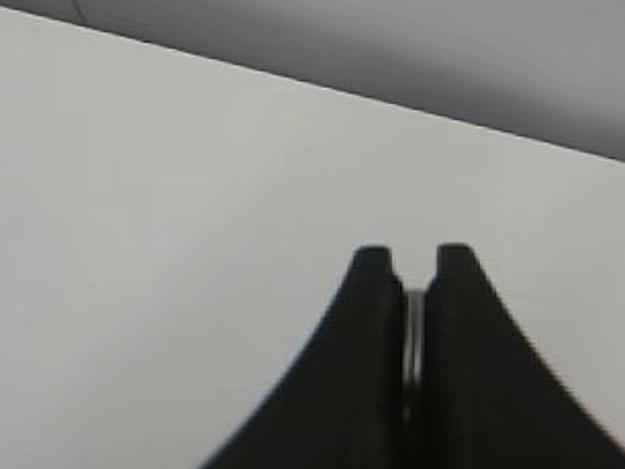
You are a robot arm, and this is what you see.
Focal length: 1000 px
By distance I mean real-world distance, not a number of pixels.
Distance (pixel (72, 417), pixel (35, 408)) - 14 mm.
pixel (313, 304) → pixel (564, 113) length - 130 mm.
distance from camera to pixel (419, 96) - 438 mm.
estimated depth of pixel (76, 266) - 390 mm.
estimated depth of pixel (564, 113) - 396 mm.
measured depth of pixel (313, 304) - 358 mm.
